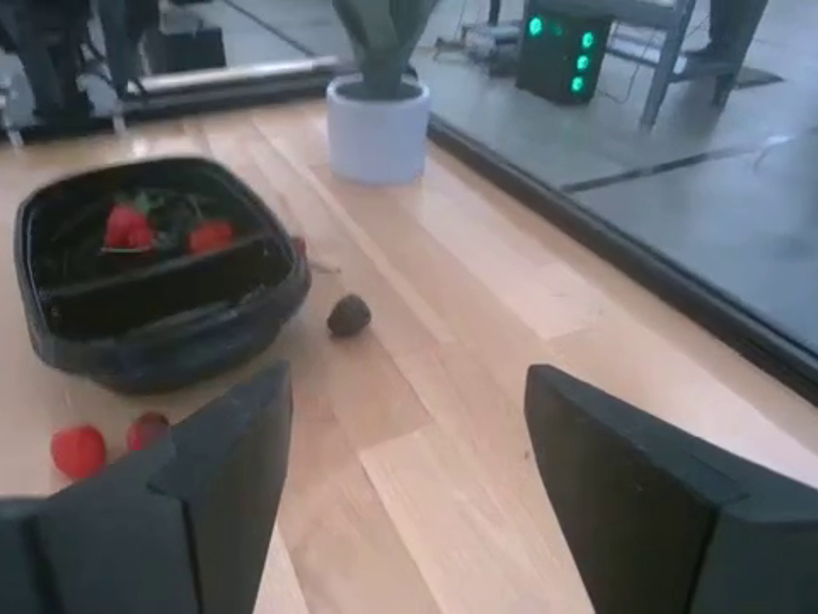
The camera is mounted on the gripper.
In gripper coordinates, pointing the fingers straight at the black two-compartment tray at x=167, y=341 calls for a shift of 104 millimeters left and 57 millimeters down.
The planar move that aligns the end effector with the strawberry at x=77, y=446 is 143 millimeters left and 98 millimeters down.
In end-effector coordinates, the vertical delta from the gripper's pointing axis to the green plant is 111 millimeters up.
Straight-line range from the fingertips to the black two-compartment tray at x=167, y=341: 193 millimeters.
